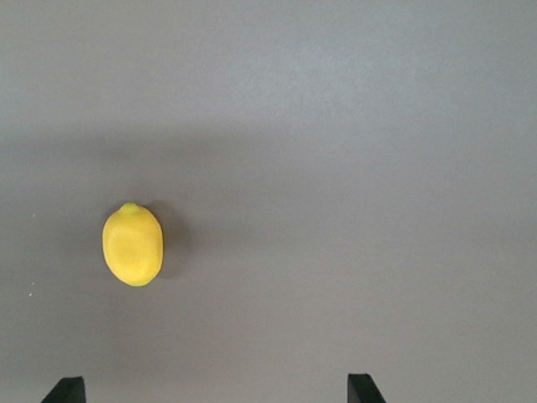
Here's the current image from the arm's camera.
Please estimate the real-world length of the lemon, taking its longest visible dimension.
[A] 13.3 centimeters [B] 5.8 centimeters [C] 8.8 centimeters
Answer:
[C] 8.8 centimeters
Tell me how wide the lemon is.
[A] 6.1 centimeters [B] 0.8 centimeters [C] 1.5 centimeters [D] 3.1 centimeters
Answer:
[A] 6.1 centimeters
